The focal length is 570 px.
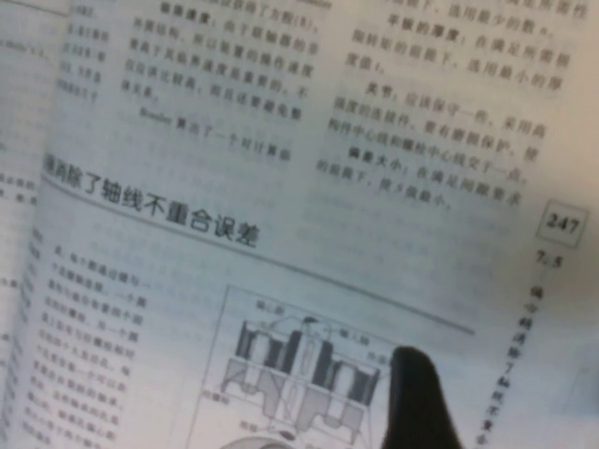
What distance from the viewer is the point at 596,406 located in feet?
0.434

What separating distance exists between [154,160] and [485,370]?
98 mm

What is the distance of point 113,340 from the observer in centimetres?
15.8

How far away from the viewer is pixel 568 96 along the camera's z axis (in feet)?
0.409

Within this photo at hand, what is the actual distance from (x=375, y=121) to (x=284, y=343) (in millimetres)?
60

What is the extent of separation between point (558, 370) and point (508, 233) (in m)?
0.034

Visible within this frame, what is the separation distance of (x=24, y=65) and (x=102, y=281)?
79 millimetres

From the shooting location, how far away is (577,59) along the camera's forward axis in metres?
0.123

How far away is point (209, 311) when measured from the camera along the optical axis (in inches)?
5.87

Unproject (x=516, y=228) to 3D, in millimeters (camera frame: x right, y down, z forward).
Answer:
(50, -2, 130)

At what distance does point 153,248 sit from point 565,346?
4.09 inches

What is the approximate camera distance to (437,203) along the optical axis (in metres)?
0.133

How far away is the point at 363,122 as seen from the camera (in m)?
0.135

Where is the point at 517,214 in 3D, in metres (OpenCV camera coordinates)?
(0.050, -0.005, 0.130)

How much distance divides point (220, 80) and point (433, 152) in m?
0.055

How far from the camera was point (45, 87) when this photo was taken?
0.180 m

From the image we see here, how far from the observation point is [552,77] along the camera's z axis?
12.5cm

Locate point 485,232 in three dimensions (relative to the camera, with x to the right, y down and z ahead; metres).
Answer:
(0.043, -0.001, 0.132)
